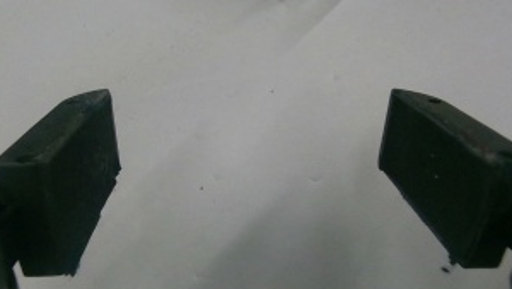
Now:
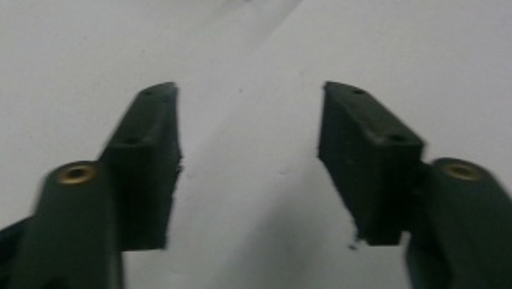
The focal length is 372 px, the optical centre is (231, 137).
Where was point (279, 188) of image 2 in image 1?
[311, 196]
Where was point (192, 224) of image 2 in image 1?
[218, 227]
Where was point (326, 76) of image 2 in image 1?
[363, 81]
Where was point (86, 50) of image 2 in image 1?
[113, 43]
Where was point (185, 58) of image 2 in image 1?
[215, 56]
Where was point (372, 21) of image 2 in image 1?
[413, 27]
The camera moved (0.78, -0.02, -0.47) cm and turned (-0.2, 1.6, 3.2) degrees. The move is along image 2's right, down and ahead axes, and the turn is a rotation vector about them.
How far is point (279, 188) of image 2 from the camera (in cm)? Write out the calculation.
In image 1: (311, 196)
Lens distortion: small
Corrected for the turn = (311, 196) rotated by (0.2, -1.6, -3.2) degrees = (303, 190)
Shift in x = 303 − 279 = 24 px
Pixels from centre = 303 − 231 = 72 px
Depth = (focal length × move right − pixels from centre × move ahead) ÷ shift = (372 × 0.78 − 72 × (-0.47)) ÷ 24 = (290.16 − (-33.84)) ÷ 24 = 324 ÷ 24 = 13.5 cm
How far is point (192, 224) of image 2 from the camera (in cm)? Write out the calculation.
In image 1: (218, 227)
Lens distortion: small
Corrected for the turn = (218, 227) rotated by (0.2, -1.6, -3.2) degrees = (213, 227)
Shift in x = 213 − 192 = 21 px
Pixels from centre = 213 − 231 = -18 px
Depth = (focal length × move right − pixels from centre × move ahead) ÷ shift = (372 × 0.78 − (-18) × (-0.47)) ÷ 21 = (290.16 − 8.46) ÷ 21 = 281.7 ÷ 21 = 13.4 cm
